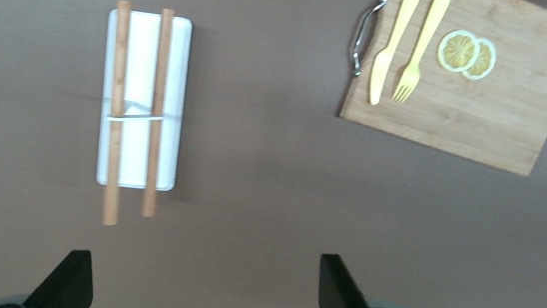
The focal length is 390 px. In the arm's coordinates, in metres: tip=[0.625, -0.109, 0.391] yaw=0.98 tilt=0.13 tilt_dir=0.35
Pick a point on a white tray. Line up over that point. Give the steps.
White tray: at (135, 100)
Spot straight below the gripper: (193, 128)
Gap right in the picture: about -0.072 m
Gap up in the picture: about 0.047 m
Picture right, in the arm's axes = (cos(yaw), sin(yaw)) = (cos(0.98), sin(0.98)) = (0.557, 0.830)
Picture up, in the arm's axes = (-sin(yaw), cos(yaw)) = (-0.830, 0.557)
Move = gap right * picture right + gap up * picture up = -0.072 * (0.557, 0.830) + 0.047 * (-0.830, 0.557) = (-0.079, -0.034) m
Goal = tip + move = (0.625, -0.109) + (-0.079, -0.034) = (0.546, -0.143) m
Distance to move = sqrt((-0.079)^2 + (-0.034)^2) = 0.086 m
Already lined up (within 0.02 m)? 0.086 >= 0.02, so no
